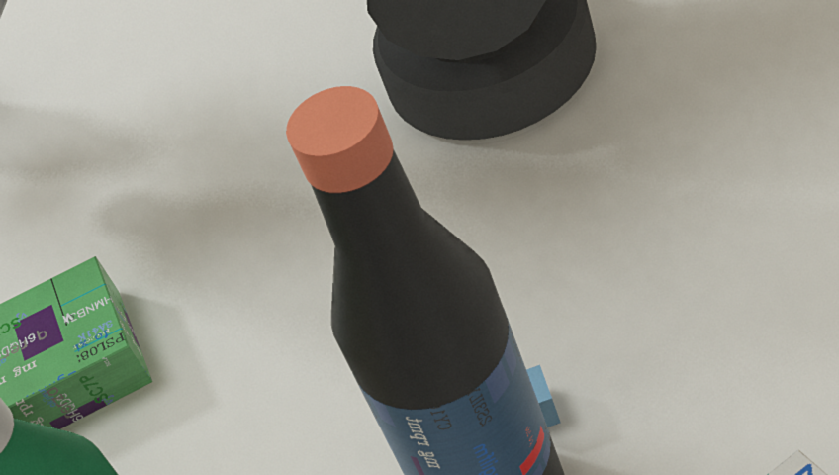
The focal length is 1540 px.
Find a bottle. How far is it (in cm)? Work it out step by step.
Pixel: (416, 307)
Opposite edges: (331, 324), (486, 266)
Apparent size = sqrt((486 - 331)^2 + (324 - 266)^2) = 165 px
Real size: about 5.8 cm
Distance from the camera = focal length * real size / apparent size = 1540 * 5.8 / 165 = 54.1 cm
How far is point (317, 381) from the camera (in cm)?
71.5
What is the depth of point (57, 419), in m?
0.732
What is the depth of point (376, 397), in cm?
54.9
